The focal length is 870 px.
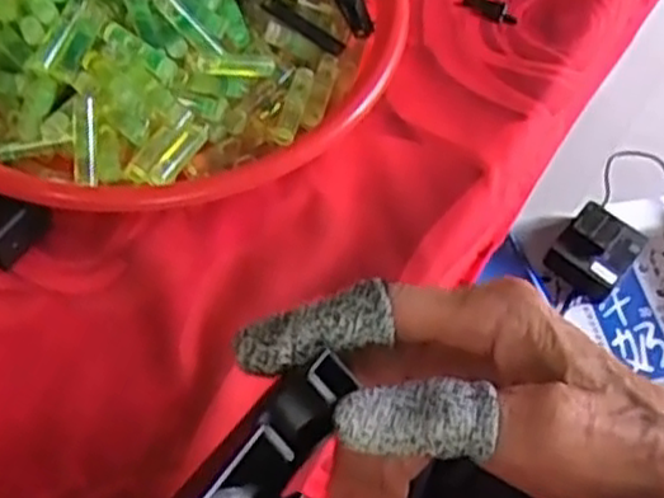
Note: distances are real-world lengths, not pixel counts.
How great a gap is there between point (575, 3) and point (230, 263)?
0.780ft

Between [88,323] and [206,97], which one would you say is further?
[206,97]

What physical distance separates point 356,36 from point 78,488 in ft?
0.784

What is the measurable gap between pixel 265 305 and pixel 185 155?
0.078 m

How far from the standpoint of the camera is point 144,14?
400 millimetres

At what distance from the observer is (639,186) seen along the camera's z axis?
3.176 feet

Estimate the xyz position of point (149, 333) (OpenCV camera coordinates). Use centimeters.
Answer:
(-7.5, 3.5, 36.1)

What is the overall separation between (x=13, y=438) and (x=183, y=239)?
106 millimetres

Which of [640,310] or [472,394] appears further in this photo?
[640,310]

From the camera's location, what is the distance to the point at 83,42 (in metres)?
0.408

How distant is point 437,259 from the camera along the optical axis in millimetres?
384

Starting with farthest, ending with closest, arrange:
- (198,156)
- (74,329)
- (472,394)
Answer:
(198,156)
(74,329)
(472,394)

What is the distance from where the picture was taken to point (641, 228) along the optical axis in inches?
35.30

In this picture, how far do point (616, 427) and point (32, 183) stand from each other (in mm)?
249

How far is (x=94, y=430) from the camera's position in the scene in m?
0.339

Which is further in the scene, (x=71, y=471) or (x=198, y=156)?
(x=198, y=156)

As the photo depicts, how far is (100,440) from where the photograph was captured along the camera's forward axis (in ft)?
1.100

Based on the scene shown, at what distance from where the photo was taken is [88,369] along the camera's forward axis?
1.156 ft

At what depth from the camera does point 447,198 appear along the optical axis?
40.0cm

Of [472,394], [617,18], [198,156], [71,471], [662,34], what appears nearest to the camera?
[472,394]

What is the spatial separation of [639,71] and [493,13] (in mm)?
726

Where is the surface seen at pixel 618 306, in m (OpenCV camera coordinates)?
(0.279, 0.056, 0.839)

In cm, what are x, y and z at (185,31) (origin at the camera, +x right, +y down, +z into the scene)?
(-6.7, -10.0, 40.3)
